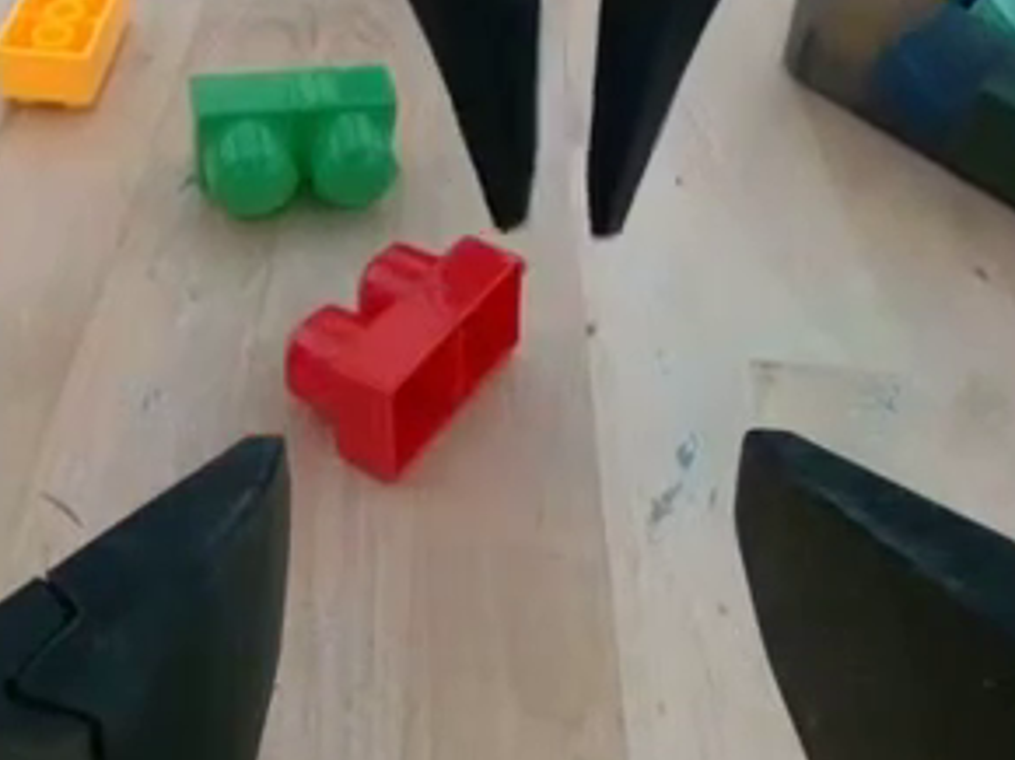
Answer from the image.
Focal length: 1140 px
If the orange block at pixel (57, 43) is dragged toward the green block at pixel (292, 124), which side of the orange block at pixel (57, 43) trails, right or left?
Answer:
left
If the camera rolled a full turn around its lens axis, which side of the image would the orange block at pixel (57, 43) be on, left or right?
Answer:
left
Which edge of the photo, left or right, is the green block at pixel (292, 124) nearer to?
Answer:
left
